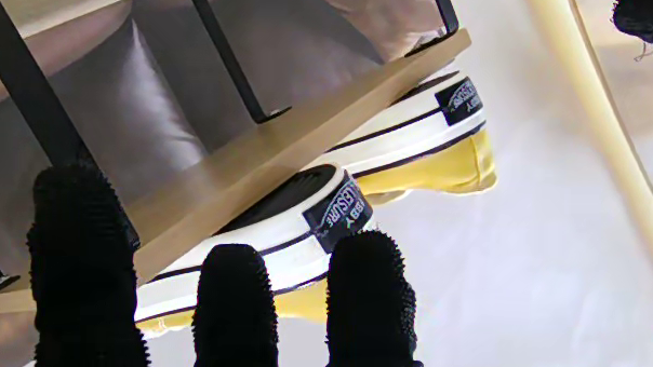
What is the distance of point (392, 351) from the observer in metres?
0.128

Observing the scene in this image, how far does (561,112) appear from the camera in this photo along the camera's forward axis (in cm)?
91.3

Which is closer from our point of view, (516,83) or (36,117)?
(36,117)

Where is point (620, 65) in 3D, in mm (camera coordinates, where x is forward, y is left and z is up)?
(973, -403, 161)

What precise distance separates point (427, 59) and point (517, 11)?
0.616 m

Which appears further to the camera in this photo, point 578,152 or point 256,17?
point 578,152

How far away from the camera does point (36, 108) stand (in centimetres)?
19.3

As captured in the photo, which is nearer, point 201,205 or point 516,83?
point 201,205

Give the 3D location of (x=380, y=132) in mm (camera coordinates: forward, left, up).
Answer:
(340, -26, 27)

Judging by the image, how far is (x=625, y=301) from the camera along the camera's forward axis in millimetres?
903

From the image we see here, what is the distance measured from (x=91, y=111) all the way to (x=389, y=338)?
43.8 centimetres

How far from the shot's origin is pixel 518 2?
0.910 m

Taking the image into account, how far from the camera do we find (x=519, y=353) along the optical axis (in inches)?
28.92

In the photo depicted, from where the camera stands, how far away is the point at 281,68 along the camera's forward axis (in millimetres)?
619

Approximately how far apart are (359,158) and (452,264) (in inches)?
15.51

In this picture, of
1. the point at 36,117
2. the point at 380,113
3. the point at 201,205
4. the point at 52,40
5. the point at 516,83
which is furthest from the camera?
the point at 516,83

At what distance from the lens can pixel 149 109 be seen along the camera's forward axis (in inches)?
20.88

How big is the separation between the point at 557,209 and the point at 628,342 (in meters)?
0.215

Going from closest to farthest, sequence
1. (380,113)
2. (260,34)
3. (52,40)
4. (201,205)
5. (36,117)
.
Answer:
(36,117) → (201,205) → (380,113) → (52,40) → (260,34)

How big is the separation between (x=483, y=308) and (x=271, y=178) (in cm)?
51.7

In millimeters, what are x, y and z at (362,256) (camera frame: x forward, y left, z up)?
(137, -8, -17)

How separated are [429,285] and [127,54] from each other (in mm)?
397

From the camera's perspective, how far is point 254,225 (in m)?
0.243
